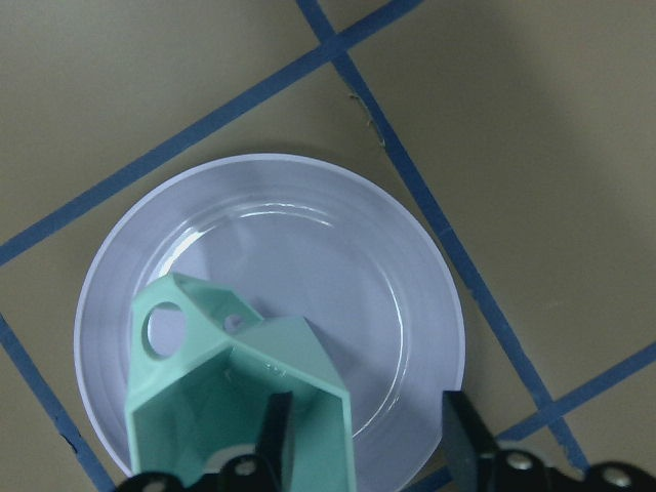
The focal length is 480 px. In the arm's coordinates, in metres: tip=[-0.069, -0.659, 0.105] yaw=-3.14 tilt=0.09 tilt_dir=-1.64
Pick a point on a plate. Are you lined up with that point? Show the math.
Plate: at (294, 231)
Where the gripper would land: (353, 346)
Offset right in the image ≈ -0.032 m
Offset up in the image ≈ 0.065 m
Image right, in the arm's axes = (cos(yaw), sin(yaw)) = (cos(-3.14), sin(-3.14)) = (-1.000, -0.002)
Image up, in the arm's axes = (-sin(yaw), cos(yaw)) = (0.002, -1.000)
Move = offset right × image right + offset up × image up = -0.032 × (-1.000, -0.002) + 0.065 × (0.002, -1.000) = (0.032, -0.065) m
New position = tip + move = (-0.069, -0.659) + (0.032, -0.065) = (-0.037, -0.724) m
Distance to move = √(0.032² + (-0.065)²) = 0.072 m
Lined up (within 0.02 m)? 0.072 ≥ 0.02, so no
